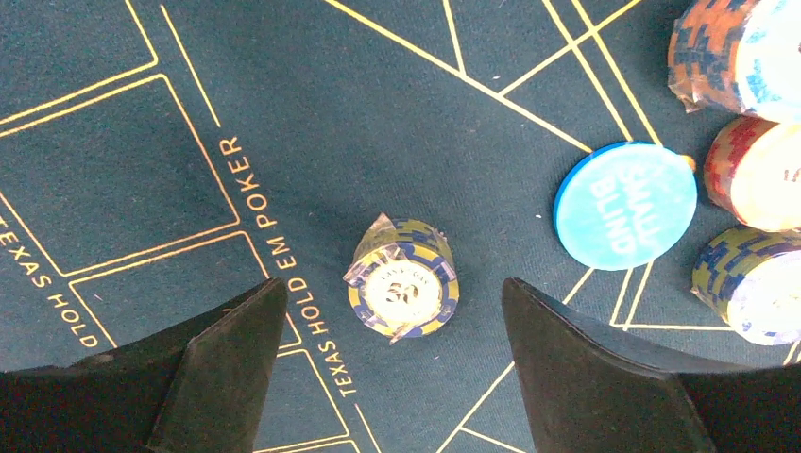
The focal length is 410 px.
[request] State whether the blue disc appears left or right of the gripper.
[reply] right
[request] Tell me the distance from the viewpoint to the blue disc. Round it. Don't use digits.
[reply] fifteen centimetres
